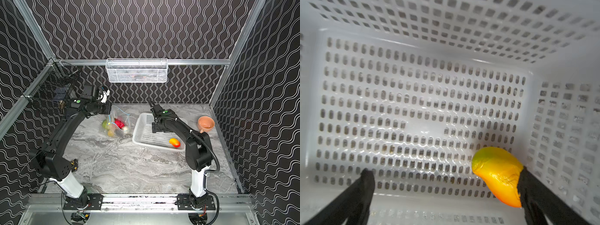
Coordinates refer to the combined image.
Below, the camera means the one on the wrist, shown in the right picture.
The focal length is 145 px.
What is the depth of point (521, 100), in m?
0.202
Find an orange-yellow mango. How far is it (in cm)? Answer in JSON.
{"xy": [496, 172], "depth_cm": 16.3}
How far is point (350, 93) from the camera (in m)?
0.178
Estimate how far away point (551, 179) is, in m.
0.167
